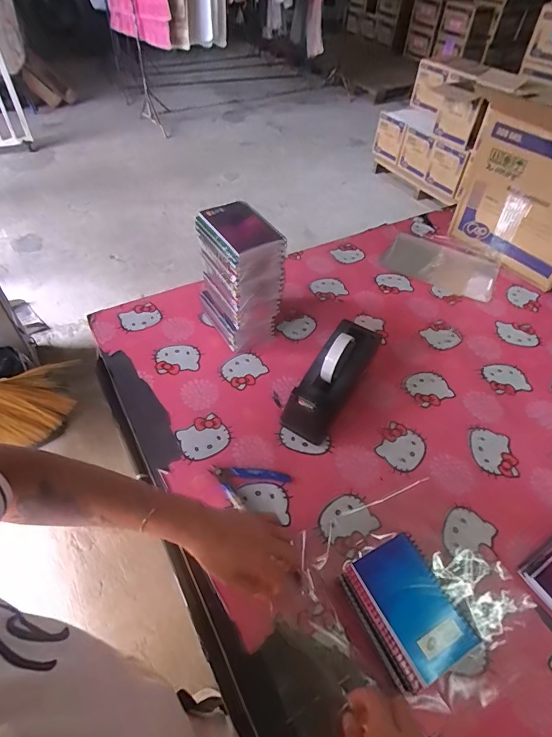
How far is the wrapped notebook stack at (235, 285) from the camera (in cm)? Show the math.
Edges: (235, 201), (247, 350)
True size ≈ 26.2 cm
Apparent size = √((247 - 235)² + (350 - 201)²) = 149 px
Focal length ≈ 410 px
Distance from the camera = focal length × true size / apparent size = 410 × 26.2 / 149 = 72.1 cm
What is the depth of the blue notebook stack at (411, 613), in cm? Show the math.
Edges: (370, 550), (444, 675)
True size ≈ 16.7 cm
Apparent size = √((444 - 370)² + (675 - 550)²) = 145 px
Distance from the camera = focal length × true size / apparent size = 410 × 16.7 / 145 = 47.2 cm
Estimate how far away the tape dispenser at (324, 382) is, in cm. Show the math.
Edges: (360, 326), (297, 435)
True size ≈ 20.5 cm
Apparent size = √((360 - 297)² + (435 - 326)²) = 126 px
Distance from the camera = focal length × true size / apparent size = 410 × 20.5 / 126 = 66.7 cm
